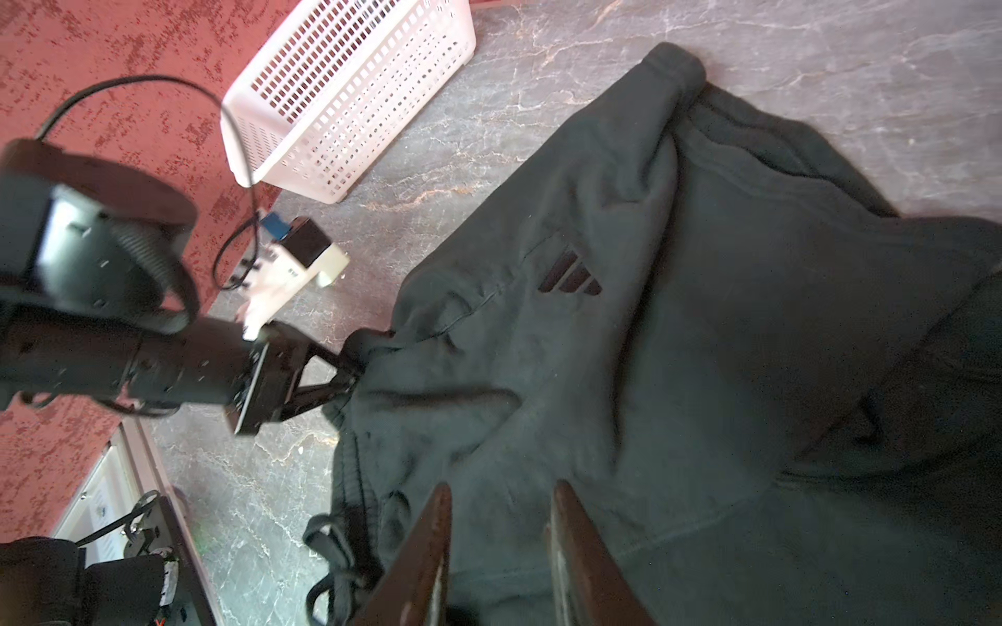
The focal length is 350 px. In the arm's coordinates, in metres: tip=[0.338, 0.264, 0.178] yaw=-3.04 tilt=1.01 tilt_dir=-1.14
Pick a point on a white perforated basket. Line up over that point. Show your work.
White perforated basket: at (353, 63)
Spot straight below the gripper: (599, 494)
Offset right in the image ≈ -0.178 m
Offset up in the image ≈ 0.373 m
Image right, in the arm's axes = (cos(yaw), sin(yaw)) = (cos(-3.04), sin(-3.04)) = (-0.995, -0.101)
Image up, in the arm's axes = (-sin(yaw), cos(yaw)) = (0.101, -0.995)
Move = offset right * image right + offset up * image up = -0.178 * (-0.995, -0.101) + 0.373 * (0.101, -0.995) = (0.215, -0.353) m
New position = tip + move = (0.338, 0.264) + (0.215, -0.353) = (0.553, -0.089) m
Length of the move = sqrt(0.215^2 + (-0.353)^2) = 0.413 m
Lined up before moving (within 0.02 m)? 0.413 >= 0.02, so no
